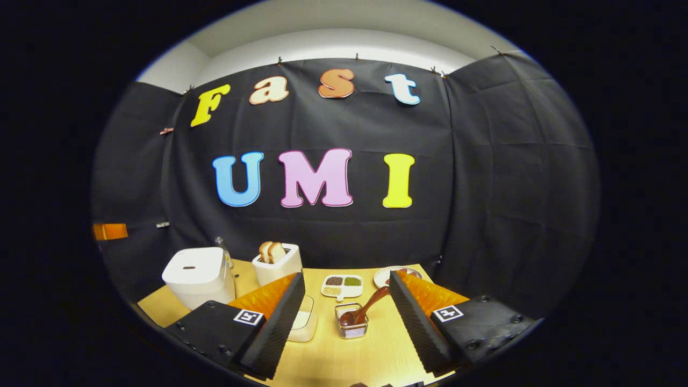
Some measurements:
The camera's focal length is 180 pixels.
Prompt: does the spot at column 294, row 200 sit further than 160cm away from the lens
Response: no

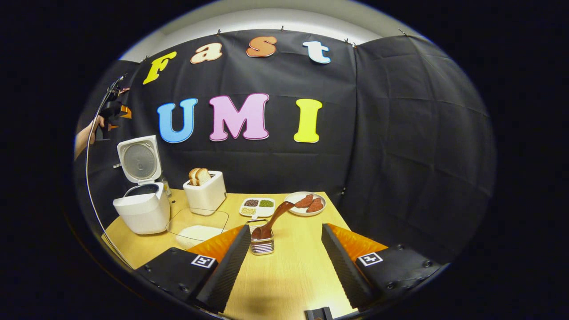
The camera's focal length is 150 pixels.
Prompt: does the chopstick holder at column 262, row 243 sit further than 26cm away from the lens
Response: yes

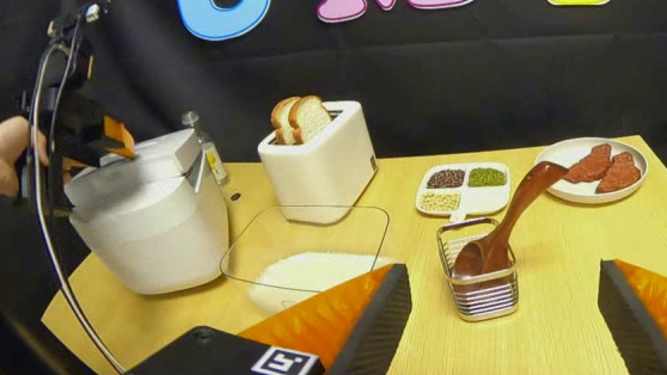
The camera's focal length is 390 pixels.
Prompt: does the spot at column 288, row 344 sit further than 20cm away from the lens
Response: no

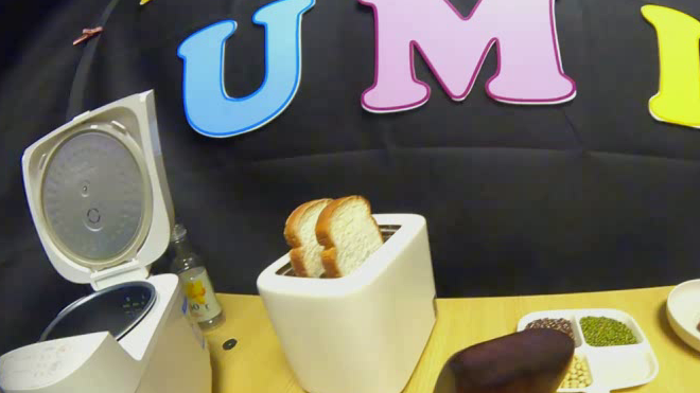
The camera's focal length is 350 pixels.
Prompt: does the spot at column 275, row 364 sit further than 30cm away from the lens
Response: yes

